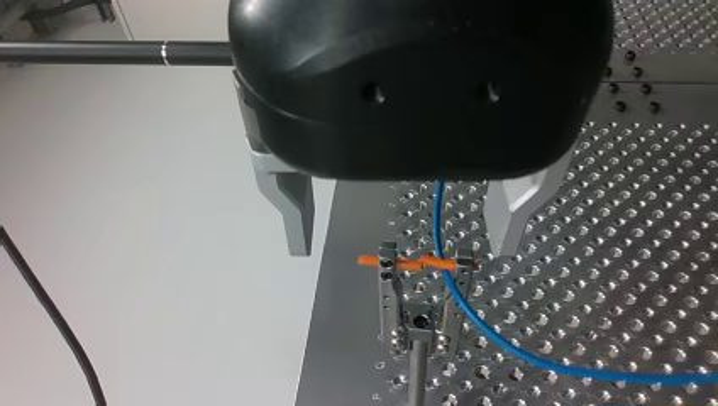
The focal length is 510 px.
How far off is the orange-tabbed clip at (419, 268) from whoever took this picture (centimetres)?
It's about 17.8 cm away.
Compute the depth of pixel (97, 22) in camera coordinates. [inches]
It's roughly 80.5 in from the lens.
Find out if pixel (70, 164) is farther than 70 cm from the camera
yes
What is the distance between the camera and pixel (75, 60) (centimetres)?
It's 67.2 cm away.
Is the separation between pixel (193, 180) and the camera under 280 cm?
yes
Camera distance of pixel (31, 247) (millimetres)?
It's about 1343 mm away.
